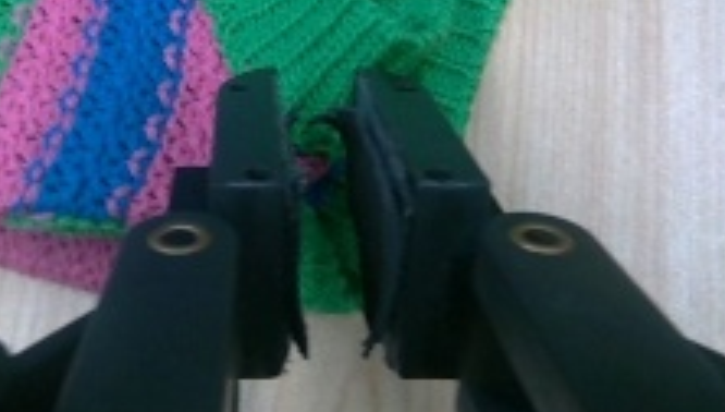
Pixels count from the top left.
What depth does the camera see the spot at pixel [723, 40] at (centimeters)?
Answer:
About 12.7 centimeters
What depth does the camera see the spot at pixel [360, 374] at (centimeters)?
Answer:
About 11.8 centimeters
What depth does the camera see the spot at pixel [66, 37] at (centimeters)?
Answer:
About 10.5 centimeters
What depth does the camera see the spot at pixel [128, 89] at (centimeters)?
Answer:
About 10.3 centimeters
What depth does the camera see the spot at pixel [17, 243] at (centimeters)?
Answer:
About 11.1 centimeters
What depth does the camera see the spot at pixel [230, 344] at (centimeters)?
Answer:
About 6.1 centimeters
